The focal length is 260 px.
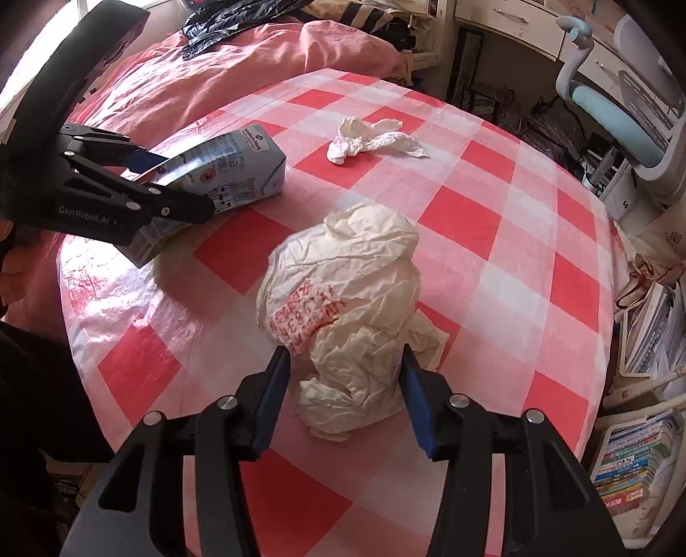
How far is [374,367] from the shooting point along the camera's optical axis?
0.095 m

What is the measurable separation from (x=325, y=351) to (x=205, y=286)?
0.320 feet

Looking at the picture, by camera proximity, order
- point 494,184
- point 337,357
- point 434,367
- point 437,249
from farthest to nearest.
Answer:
point 494,184
point 437,249
point 434,367
point 337,357

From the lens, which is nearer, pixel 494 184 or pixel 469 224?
pixel 469 224

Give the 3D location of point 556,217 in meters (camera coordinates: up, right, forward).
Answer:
(0.066, 0.200, 0.181)

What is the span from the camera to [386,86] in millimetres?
297

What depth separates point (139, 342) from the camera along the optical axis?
0.416 feet

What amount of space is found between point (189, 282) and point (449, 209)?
0.188 meters

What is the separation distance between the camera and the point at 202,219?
0.471ft

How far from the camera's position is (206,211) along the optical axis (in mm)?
141

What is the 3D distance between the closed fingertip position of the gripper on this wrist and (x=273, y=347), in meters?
0.037

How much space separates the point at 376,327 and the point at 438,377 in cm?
3.0

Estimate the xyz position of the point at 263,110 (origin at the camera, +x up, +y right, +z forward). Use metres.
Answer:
(0.217, -0.098, 0.260)

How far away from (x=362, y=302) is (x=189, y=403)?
0.105 meters

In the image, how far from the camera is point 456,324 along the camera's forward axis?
136mm

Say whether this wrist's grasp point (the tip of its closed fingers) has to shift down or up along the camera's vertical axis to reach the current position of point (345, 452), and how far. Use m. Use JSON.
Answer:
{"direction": "down", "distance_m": 0.039}

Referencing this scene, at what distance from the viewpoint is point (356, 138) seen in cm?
21.4

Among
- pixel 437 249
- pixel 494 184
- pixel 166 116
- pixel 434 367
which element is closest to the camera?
pixel 434 367

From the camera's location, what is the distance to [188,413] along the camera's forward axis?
0.110m

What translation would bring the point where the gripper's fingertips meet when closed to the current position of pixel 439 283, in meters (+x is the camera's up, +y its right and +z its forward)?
(0.039, 0.056, 0.021)

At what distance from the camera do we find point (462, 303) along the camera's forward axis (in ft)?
0.469

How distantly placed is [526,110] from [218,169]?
1478 mm

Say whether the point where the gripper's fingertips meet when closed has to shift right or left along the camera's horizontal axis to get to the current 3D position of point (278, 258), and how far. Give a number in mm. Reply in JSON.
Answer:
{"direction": "left", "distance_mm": 33}

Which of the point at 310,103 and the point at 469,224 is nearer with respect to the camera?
the point at 469,224

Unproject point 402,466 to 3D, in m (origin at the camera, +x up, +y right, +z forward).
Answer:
(-0.083, 0.028, 0.101)

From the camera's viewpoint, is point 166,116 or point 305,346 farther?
point 166,116

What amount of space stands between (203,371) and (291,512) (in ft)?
0.280
